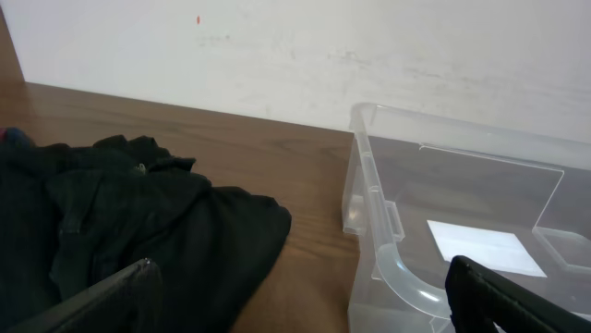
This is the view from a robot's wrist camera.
How far is the black cloth at (109, 204) laterally from where the fingertips are, in centimeters?
=> left 15.6 centimeters
Does the container at (493, 181) lie on the left-hand or right-hand side of the gripper?
=> right
how far forward along the gripper's axis is the container at (493, 181) relative to the finger tips
(in centimeters)
=> 27.7 centimeters
Along the approach direction, how far must the gripper still advance to reach the black cloth at (109, 204), in centimeters?
=> 13.7 centimeters
